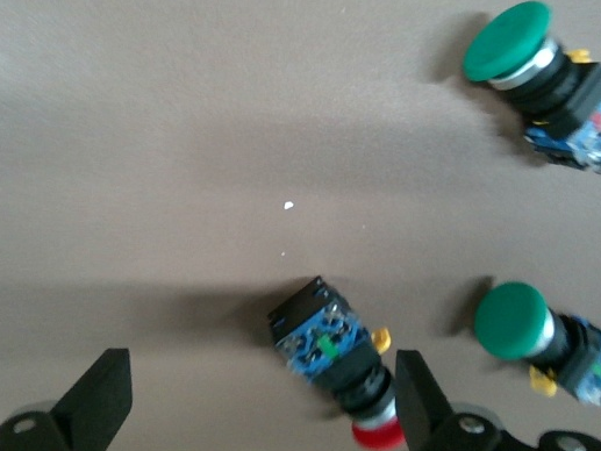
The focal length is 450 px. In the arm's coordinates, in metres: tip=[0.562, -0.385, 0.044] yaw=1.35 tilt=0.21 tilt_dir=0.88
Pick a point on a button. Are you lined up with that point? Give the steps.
Button: pixel (333, 350)
Going straight down, the gripper lands at: (249, 318)
Error right in the picture ≈ 0.033 m
Error up in the picture ≈ -0.005 m
Picture right, in the arm's axes = (cos(yaw), sin(yaw)) = (cos(1.35), sin(1.35)) = (0.219, 0.976)
Picture up, in the arm's axes = (-sin(yaw), cos(yaw)) = (-0.976, 0.219)
Move = error right × picture right + error up × picture up = 0.033 × (0.219, 0.976) + (-0.005) × (-0.976, 0.219) = (0.012, 0.031) m
Goal = tip + move = (0.562, -0.385) + (0.012, 0.031) = (0.574, -0.354) m
Distance to move = √(0.012² + 0.031²) = 0.033 m
Lined up (within 0.02 m)? 0.033 ≥ 0.02, so no
